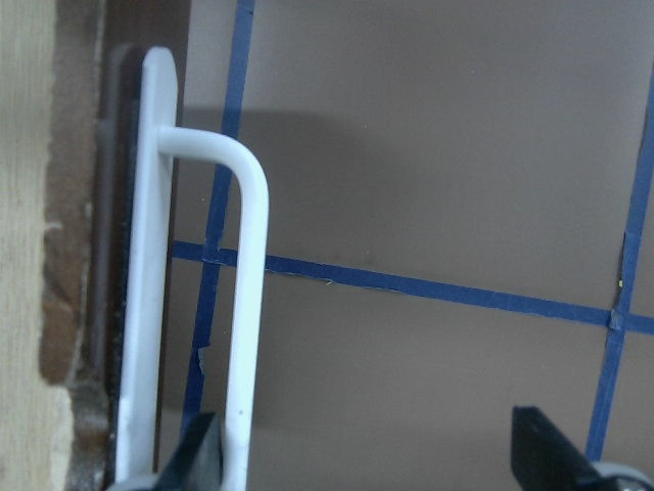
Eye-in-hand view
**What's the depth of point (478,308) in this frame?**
In camera coordinates, point (478,308) has a depth of 28 centimetres.

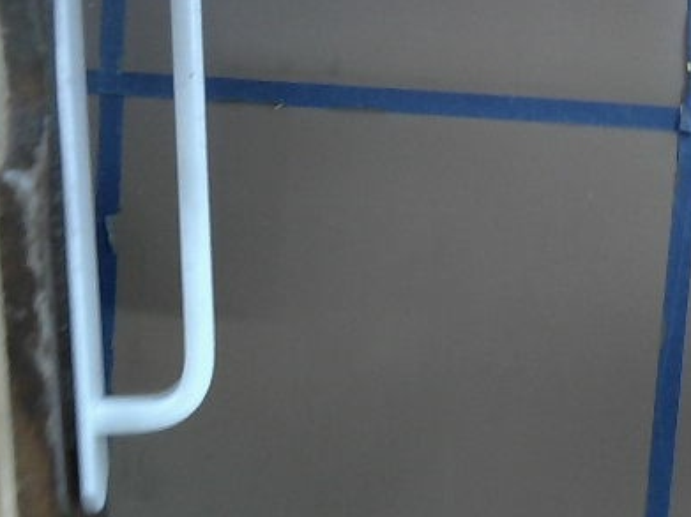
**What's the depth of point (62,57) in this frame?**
In camera coordinates, point (62,57) has a depth of 19 centimetres.

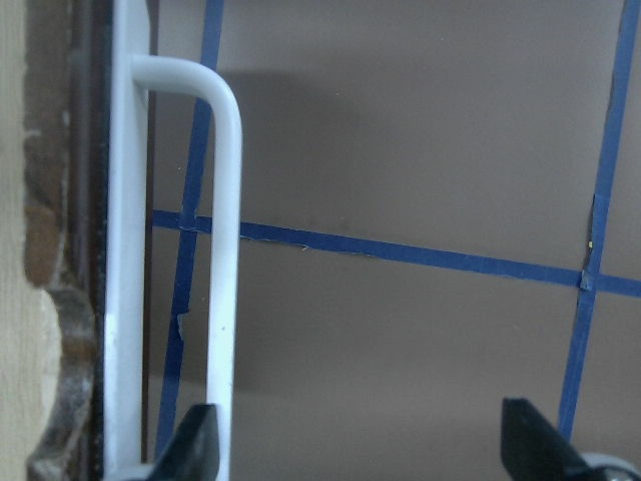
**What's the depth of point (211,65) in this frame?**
In camera coordinates, point (211,65) has a depth of 27 centimetres.

